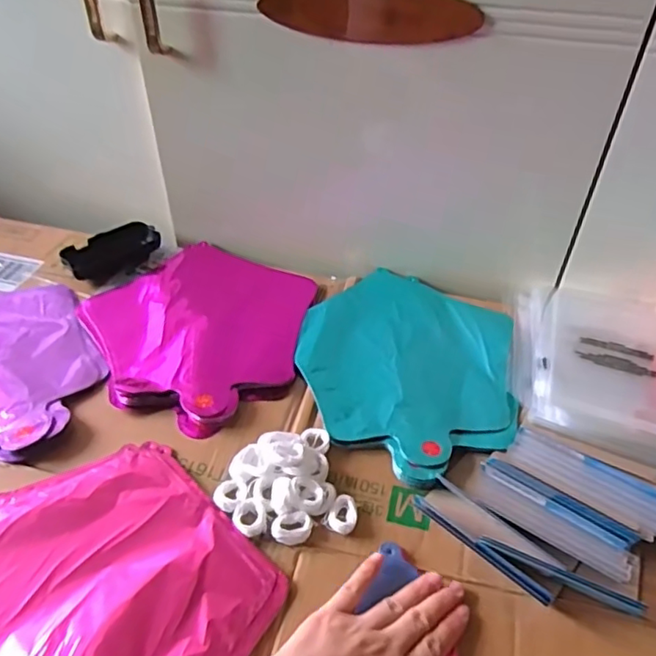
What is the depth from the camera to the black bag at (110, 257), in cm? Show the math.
Edge pixels: (71, 272), (160, 235)
Physical span across the view ≈ 11.1 cm
Span in pixels = sqrt((160 - 71)^2 + (272 - 235)^2) = 96 px
Focal length ≈ 590 px
Depth = focal length * physical span / span in pixels = 590 * 11.1 / 96 = 68.2 cm
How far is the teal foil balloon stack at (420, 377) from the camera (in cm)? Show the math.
Edge pixels: (295, 363), (509, 363)
Physical span across the view ≈ 20.8 cm
Span in pixels = 509 - 295 = 214 px
Depth = focal length * physical span / span in pixels = 590 * 20.8 / 214 = 57.3 cm
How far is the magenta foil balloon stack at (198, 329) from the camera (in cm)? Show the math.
Edge pixels: (108, 397), (318, 287)
Physical span across the view ≈ 24.5 cm
Span in pixels = sqrt((318 - 108)^2 + (397 - 287)^2) = 237 px
Depth = focal length * physical span / span in pixels = 590 * 24.5 / 237 = 61.0 cm
